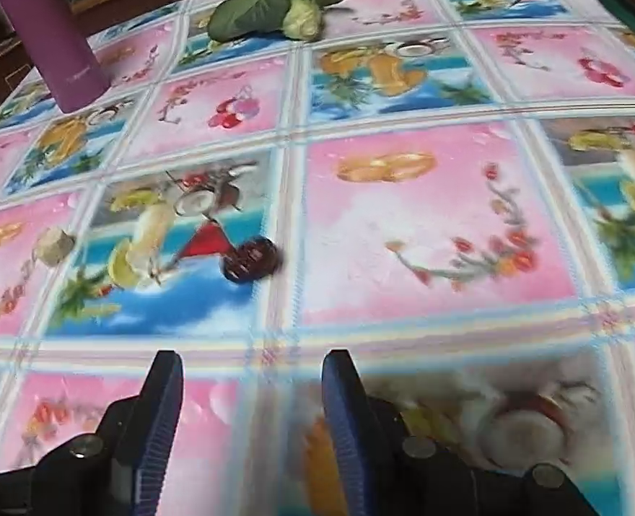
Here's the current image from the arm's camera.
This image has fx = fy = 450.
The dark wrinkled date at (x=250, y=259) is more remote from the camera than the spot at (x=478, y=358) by 4 cm.
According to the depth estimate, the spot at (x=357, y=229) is 21 cm from the camera.
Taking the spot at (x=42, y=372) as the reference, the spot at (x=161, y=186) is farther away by 8 cm.
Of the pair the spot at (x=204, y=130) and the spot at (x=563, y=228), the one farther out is the spot at (x=204, y=130).
